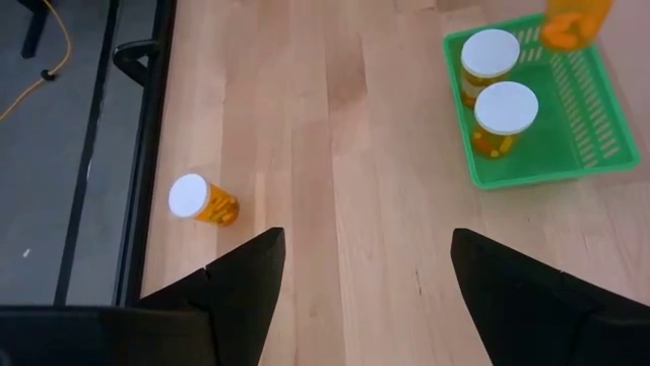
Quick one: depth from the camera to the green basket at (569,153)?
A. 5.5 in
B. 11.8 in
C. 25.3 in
B
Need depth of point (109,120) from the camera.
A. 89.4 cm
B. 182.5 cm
B
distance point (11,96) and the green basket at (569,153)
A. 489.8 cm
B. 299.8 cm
B
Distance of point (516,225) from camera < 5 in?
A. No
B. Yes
A
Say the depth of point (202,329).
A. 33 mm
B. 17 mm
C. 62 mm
C
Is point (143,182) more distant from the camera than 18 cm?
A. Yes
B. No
A
